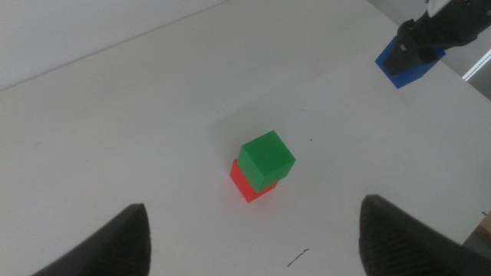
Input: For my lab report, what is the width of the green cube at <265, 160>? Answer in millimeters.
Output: 66
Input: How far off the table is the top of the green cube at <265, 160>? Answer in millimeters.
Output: 100
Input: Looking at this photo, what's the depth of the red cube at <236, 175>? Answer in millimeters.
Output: 494
